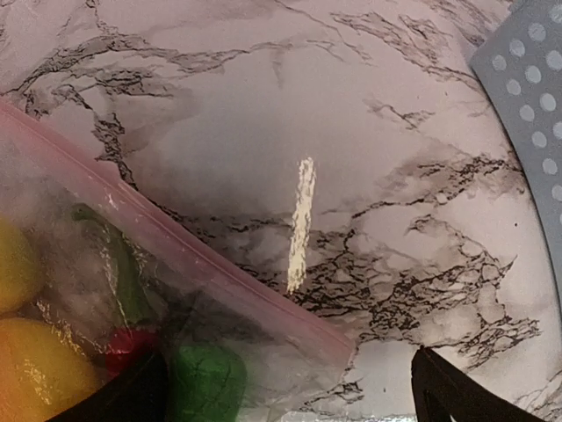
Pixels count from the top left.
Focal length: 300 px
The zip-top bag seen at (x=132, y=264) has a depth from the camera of 114 millimetres.
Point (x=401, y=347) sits 120 millimetres from the camera.
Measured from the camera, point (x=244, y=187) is 120 millimetres away.
